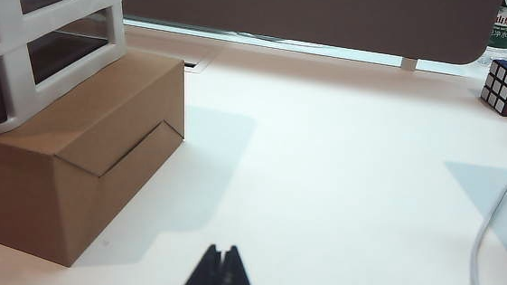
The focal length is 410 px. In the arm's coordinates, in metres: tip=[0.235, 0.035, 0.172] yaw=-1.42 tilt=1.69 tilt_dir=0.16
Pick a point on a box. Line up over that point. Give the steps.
Box: at (78, 158)
Spot straight below the gripper: below the picture
Error right in the picture ≈ -0.104 m
Error up in the picture ≈ 0.151 m
Picture right, in the arm's axes = (cos(yaw), sin(yaw)) = (cos(-1.42), sin(-1.42)) = (0.150, -0.989)
Picture up, in the arm's axes = (-sin(yaw), cos(yaw)) = (0.989, 0.150)
Move = error right × picture right + error up × picture up = -0.104 × (0.150, -0.989) + 0.151 × (0.989, 0.150) = (0.134, 0.126) m
New position = tip + move = (0.235, 0.035) + (0.134, 0.126) = (0.369, 0.161) m
Distance to move = √(0.134² + 0.126²) = 0.184 m
Lined up to begin with (within 0.02 m)? 0.184 ≥ 0.02, so no
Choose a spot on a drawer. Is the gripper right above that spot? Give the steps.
Drawer: at (23, 4)
Spot straight below the gripper: below the picture
Error right in the picture ≈ -0.144 m
Error up in the picture ≈ 0.183 m
Picture right, in the arm's axes = (cos(yaw), sin(yaw)) = (cos(-1.42), sin(-1.42)) = (0.150, -0.989)
Picture up, in the arm's axes = (-sin(yaw), cos(yaw)) = (0.989, 0.150)
Move = error right × picture right + error up × picture up = -0.144 × (0.150, -0.989) + 0.183 × (0.989, 0.150) = (0.159, 0.170) m
New position = tip + move = (0.235, 0.035) + (0.159, 0.170) = (0.394, 0.205) m
Distance to move = √(0.159² + 0.170²) = 0.233 m
Lined up (within 0.02 m)? 0.233 ≥ 0.02, so no
